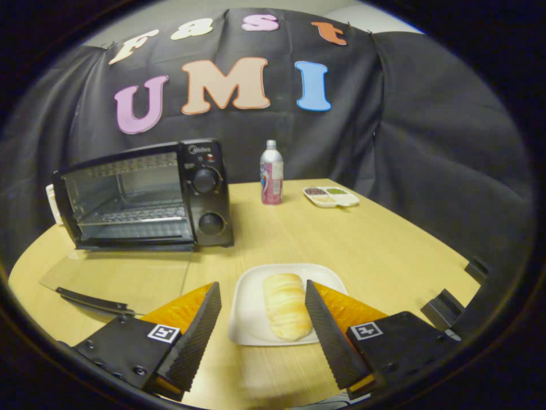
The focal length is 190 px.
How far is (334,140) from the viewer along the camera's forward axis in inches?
29.46

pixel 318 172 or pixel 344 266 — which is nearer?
pixel 344 266

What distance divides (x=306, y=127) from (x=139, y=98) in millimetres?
774

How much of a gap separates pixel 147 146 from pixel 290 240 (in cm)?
32.1

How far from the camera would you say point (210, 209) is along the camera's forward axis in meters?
0.270

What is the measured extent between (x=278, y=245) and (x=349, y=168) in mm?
677

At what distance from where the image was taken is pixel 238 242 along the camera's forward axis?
1.133 feet

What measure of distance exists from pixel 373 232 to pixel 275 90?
0.689 m

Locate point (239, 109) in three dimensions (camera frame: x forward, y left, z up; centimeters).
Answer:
(64.3, 12.8, 43.6)

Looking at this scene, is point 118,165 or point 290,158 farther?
point 290,158

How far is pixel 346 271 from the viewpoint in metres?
0.265

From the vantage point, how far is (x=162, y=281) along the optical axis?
8.71 inches

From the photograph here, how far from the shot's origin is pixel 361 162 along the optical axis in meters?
0.841

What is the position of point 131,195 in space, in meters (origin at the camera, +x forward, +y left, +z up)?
(0.415, 0.399, 0.038)

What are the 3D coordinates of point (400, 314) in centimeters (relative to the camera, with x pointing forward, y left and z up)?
(6.4, -6.9, -6.5)

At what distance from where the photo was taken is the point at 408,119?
0.581m

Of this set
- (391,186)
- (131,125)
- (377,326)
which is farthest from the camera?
(391,186)

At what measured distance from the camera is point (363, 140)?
2.559 ft

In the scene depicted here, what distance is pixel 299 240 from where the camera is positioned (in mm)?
362

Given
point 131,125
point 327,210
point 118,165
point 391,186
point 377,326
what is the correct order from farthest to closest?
point 391,186
point 131,125
point 327,210
point 118,165
point 377,326

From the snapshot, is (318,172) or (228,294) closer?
(228,294)

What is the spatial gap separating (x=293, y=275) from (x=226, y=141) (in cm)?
65.2

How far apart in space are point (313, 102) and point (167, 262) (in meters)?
0.816
